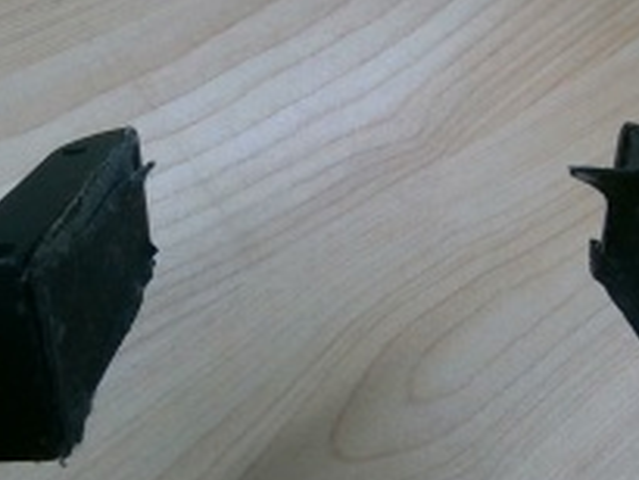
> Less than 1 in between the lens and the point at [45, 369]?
no
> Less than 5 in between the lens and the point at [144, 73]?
no
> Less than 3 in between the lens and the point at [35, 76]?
no
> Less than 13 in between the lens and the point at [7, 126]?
yes
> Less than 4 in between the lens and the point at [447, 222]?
no
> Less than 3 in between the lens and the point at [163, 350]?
no
